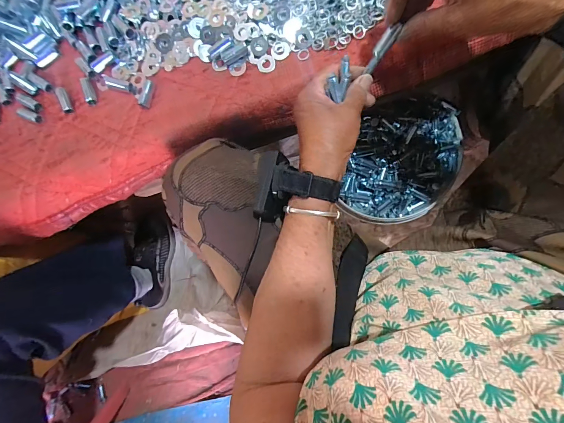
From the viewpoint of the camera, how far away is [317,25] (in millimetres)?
346

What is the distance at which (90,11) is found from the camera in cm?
39.8

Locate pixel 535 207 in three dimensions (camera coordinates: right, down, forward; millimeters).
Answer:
(309, -5, 366)

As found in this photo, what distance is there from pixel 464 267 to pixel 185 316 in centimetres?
63.2

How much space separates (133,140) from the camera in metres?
0.389

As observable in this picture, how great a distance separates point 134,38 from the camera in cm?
39.0

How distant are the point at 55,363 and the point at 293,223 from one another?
0.833 meters

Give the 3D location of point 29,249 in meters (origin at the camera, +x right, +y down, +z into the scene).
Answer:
(-0.566, 0.086, 0.674)

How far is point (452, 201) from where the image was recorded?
47.1 cm

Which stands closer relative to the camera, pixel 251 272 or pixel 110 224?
pixel 251 272

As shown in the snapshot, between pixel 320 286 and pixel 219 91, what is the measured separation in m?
0.263

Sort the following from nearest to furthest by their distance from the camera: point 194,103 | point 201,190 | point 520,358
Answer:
point 520,358 → point 201,190 → point 194,103

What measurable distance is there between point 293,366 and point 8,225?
1.523 ft

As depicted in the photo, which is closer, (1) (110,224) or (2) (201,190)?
(2) (201,190)

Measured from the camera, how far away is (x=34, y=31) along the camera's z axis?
1.337 ft

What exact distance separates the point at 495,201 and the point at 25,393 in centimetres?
78.6

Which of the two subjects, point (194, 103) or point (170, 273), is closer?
point (194, 103)

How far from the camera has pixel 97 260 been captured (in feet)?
1.921

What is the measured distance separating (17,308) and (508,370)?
22.04 inches

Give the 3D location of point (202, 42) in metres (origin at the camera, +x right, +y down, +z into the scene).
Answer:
(-0.099, -0.210, 0.372)

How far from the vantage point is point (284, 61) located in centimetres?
35.8

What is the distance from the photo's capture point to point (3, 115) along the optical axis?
0.424 metres

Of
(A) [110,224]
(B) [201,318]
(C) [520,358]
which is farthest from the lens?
(A) [110,224]
